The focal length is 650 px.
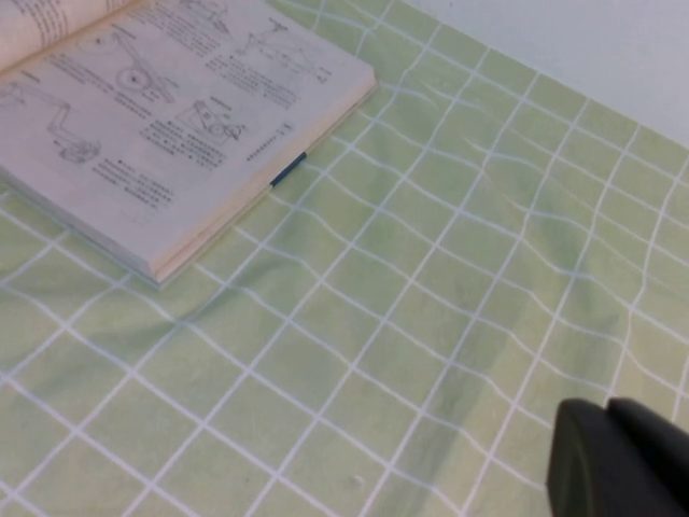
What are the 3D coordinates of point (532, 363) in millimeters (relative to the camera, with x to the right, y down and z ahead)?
(118, 57, 408)

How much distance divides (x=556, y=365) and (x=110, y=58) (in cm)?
37.1

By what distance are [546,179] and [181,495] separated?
352 millimetres

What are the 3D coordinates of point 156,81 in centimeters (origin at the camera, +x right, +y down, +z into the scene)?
(-13.3, -13.7, 46.8)

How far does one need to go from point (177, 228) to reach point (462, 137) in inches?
9.48

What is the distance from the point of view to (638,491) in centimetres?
8.6

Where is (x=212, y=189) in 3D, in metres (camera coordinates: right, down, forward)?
(-0.084, -0.054, 0.420)

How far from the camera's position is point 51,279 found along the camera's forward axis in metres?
0.370

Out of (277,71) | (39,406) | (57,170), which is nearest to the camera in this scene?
(39,406)

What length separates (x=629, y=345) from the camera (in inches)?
16.89

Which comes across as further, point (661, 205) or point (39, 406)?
point (661, 205)

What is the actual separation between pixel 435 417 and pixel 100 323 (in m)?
0.194

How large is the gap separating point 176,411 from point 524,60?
0.428 meters

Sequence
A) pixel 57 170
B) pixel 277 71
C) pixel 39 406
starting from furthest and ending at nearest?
pixel 277 71 > pixel 57 170 > pixel 39 406

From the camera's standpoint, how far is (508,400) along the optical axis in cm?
39.0

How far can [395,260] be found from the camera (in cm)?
43.1

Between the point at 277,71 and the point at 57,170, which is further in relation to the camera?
the point at 277,71

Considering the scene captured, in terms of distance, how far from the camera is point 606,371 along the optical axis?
0.412 meters

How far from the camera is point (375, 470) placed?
348mm

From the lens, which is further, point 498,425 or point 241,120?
point 241,120

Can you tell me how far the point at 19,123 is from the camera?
42.0 centimetres

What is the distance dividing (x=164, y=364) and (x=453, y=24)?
405 millimetres

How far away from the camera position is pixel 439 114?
1.709 ft
